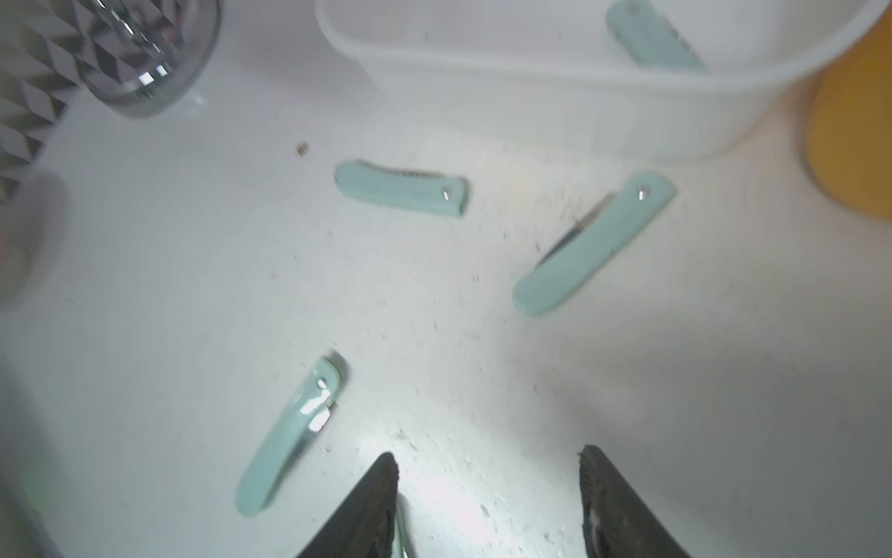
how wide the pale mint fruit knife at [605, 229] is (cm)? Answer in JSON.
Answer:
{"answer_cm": 2.5}
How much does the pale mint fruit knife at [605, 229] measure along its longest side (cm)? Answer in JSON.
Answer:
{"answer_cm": 10.2}
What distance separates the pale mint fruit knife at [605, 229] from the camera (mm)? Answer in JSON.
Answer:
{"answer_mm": 172}
